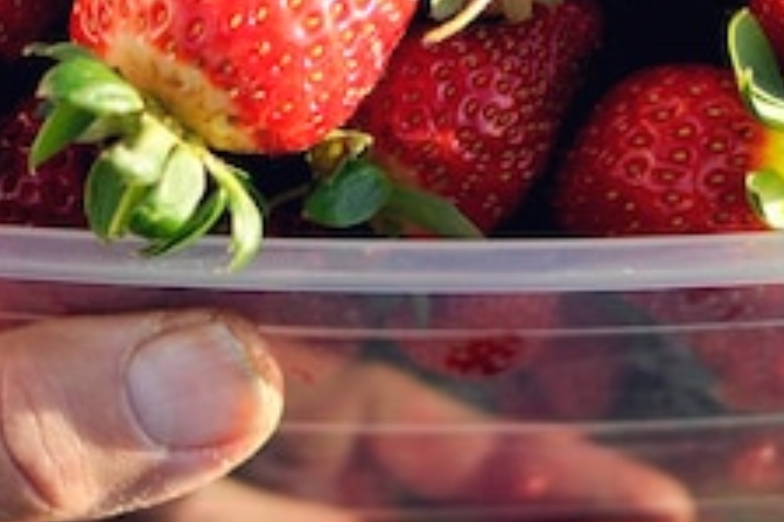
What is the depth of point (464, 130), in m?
0.374
